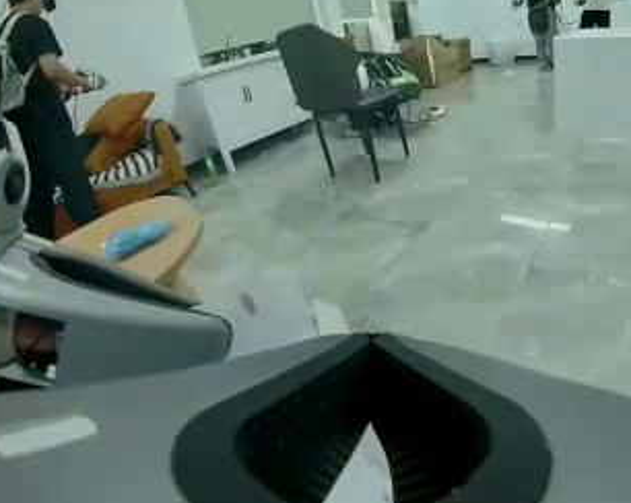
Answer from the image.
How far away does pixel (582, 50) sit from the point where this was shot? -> 101.4 cm
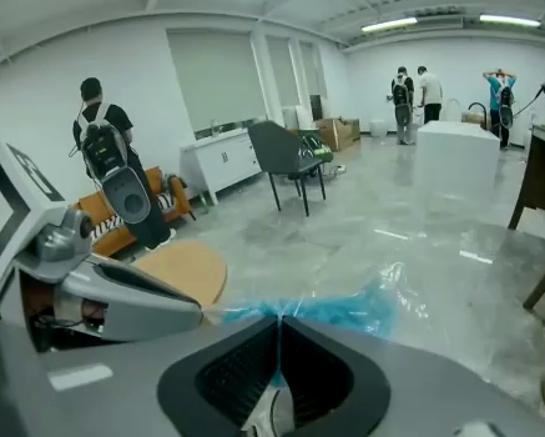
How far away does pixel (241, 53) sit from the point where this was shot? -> 265.1 cm
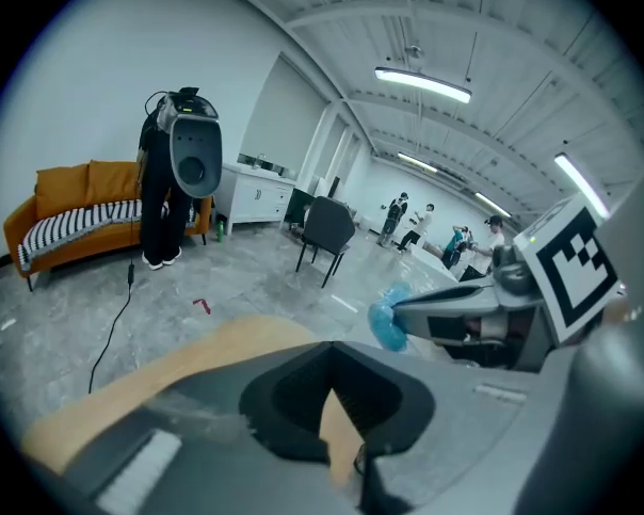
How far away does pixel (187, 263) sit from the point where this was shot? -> 114.2 cm
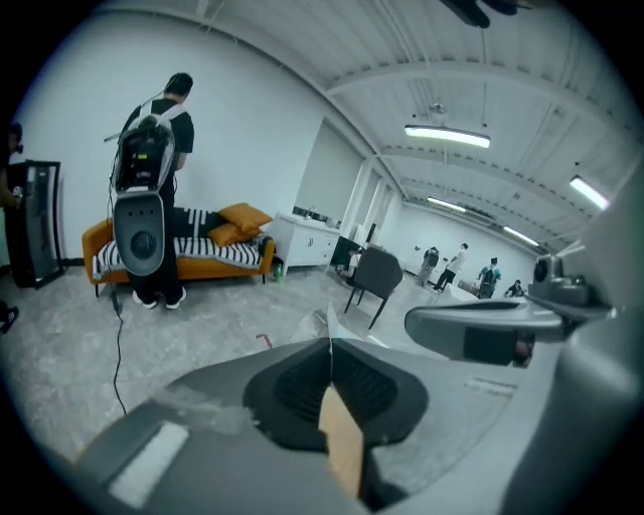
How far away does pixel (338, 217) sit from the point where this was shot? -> 340.1 cm
